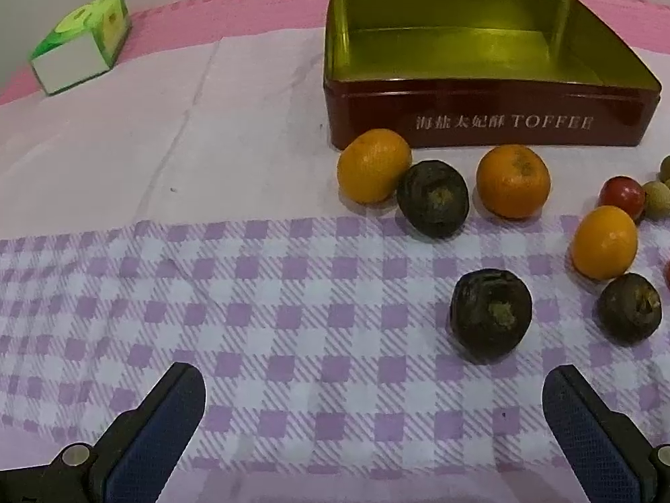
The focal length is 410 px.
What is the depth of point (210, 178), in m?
0.250
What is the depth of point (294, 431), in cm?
16.3
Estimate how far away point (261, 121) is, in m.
0.281
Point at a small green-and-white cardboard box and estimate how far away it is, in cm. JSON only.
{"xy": [81, 48], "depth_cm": 33.2}
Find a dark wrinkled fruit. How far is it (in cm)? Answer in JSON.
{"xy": [492, 300], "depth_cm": 16.7}
